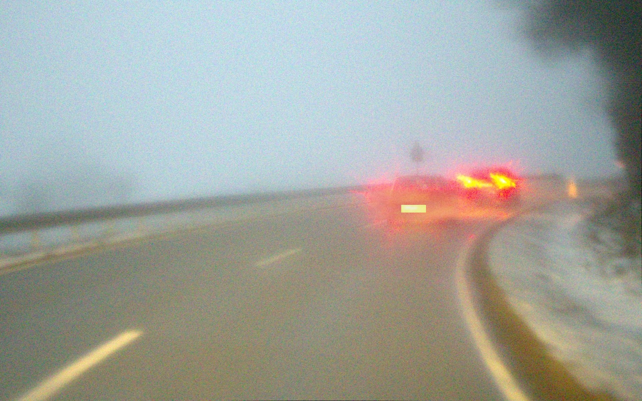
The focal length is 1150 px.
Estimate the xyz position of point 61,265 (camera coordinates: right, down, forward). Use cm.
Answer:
(-415, 111, 1848)

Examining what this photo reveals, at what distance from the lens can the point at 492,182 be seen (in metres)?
42.1

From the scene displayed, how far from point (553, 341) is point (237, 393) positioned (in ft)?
11.3

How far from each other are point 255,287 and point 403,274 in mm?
3272

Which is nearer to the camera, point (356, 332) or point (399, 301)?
point (356, 332)

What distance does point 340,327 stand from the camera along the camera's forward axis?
11.4 metres

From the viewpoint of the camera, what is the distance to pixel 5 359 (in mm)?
9335

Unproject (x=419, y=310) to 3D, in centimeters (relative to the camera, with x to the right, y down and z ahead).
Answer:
(113, 129, 1299)

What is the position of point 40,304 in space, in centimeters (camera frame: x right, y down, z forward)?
(-316, 122, 1302)

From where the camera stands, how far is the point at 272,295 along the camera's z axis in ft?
47.3

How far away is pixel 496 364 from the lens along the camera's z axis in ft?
31.3

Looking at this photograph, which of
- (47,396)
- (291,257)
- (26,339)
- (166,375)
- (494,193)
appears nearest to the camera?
(47,396)

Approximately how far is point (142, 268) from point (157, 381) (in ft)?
31.0

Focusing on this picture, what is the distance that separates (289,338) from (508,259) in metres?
9.78

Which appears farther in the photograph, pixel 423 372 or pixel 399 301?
pixel 399 301

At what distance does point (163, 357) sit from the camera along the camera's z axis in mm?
9462

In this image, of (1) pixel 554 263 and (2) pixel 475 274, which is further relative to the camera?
(1) pixel 554 263

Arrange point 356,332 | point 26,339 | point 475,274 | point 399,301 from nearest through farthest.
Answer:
point 26,339 → point 356,332 → point 399,301 → point 475,274

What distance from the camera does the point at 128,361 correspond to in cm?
936

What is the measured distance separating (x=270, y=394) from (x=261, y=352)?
1.91 meters

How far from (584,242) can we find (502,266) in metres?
9.95

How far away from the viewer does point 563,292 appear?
648 inches

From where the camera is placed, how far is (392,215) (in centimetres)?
2999
